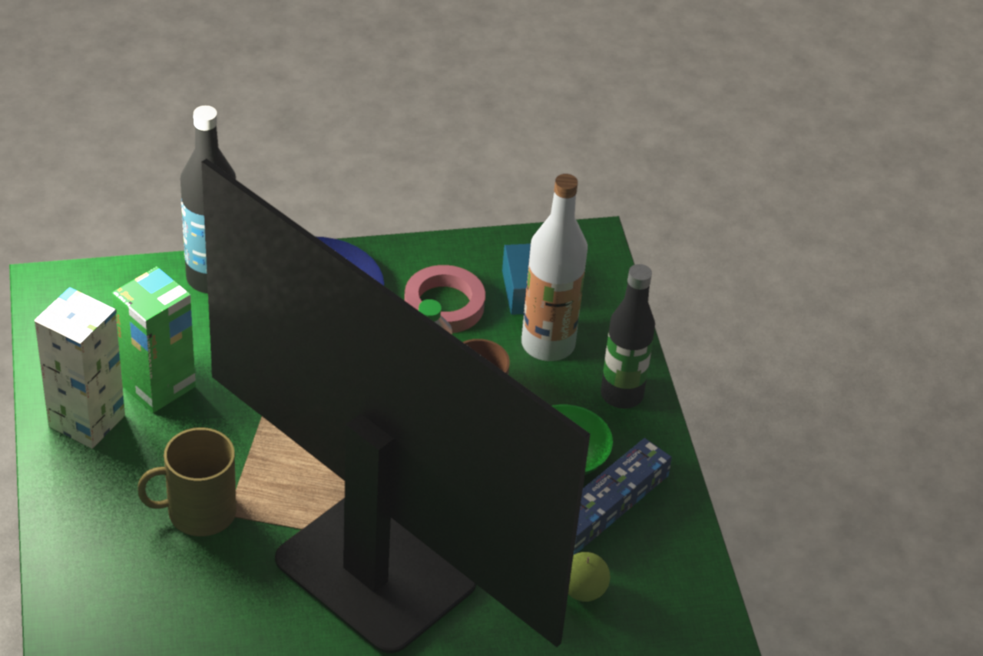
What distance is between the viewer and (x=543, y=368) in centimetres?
298.1

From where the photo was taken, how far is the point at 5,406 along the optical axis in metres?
3.98

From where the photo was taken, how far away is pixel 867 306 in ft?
14.11

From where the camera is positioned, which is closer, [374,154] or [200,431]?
[200,431]

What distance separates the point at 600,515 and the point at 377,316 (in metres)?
0.52

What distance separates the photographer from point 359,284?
93.75 inches

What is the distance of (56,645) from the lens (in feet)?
8.55

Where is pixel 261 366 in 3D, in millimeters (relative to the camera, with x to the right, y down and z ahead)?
(-283, 48, 2639)

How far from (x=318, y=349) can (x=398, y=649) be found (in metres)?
0.39

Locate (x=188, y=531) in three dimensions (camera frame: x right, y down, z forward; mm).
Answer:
(-386, 260, 2733)

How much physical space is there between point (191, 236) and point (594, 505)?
2.254ft

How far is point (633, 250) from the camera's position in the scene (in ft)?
14.36

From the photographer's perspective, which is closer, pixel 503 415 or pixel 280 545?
pixel 503 415

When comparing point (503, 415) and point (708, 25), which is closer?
point (503, 415)

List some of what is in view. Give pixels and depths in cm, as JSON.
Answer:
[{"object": "bottle", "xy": [555, 278], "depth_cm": 287.7}]

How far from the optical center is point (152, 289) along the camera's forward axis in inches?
109.95

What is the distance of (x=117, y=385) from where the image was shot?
2.82 meters

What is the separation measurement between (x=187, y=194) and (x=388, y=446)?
1.992ft
